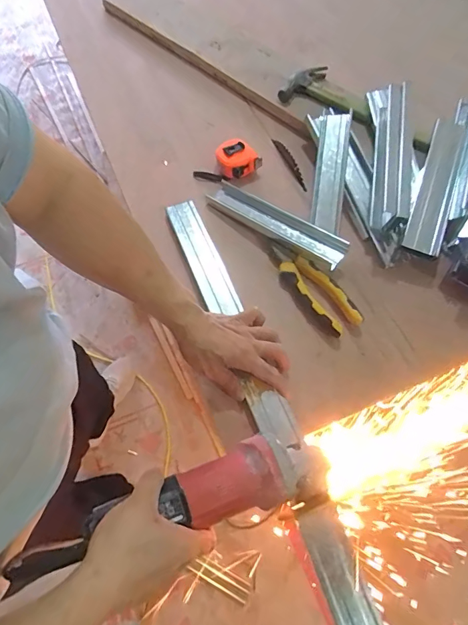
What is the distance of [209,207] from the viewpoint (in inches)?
26.17

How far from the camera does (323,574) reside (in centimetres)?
47.0

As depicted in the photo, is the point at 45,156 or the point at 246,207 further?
the point at 246,207

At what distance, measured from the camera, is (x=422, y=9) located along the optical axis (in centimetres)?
82.3

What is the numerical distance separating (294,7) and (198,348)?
83.3cm

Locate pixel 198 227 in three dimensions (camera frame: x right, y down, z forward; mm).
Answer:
(-59, -139, 629)

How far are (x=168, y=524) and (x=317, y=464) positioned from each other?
0.17 meters

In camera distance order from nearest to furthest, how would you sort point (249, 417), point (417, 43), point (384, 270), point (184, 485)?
point (184, 485) < point (249, 417) < point (384, 270) < point (417, 43)

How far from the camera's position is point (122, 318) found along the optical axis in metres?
1.39

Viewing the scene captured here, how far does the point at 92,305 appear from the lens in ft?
4.58

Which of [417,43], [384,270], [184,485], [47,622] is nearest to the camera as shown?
[47,622]

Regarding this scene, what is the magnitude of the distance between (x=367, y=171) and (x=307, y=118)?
5.85 inches

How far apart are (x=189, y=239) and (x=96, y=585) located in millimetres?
448

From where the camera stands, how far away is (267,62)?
0.78 m

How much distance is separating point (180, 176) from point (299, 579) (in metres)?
1.05

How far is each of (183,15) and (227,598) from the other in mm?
1388

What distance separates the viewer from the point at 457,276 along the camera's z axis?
601 millimetres

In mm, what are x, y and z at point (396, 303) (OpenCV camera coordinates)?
(234, -18, 615)

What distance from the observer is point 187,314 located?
481 millimetres

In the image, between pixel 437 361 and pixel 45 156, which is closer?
pixel 45 156

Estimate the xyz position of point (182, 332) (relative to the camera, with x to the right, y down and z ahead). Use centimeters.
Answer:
(-6.6, 2.1, 49.3)

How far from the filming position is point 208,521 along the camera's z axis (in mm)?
420
